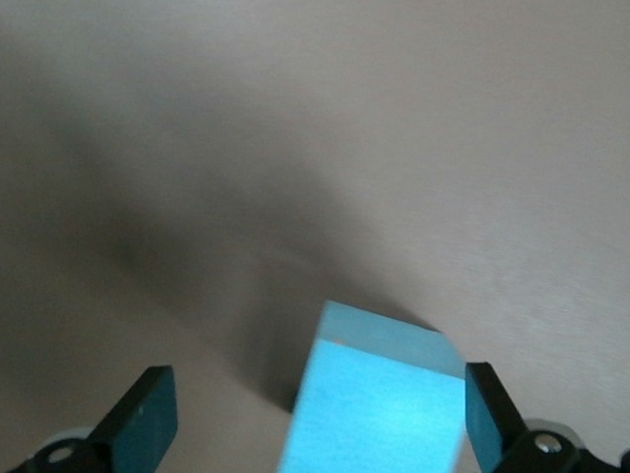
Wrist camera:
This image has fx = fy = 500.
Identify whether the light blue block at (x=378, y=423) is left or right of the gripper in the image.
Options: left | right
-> right
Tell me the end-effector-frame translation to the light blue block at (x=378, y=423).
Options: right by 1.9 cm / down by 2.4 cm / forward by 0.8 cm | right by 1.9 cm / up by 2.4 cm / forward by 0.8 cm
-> right by 1.9 cm / down by 2.4 cm / forward by 0.8 cm
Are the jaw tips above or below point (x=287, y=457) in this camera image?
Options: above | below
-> above
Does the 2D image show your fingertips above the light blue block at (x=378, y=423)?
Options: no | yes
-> yes
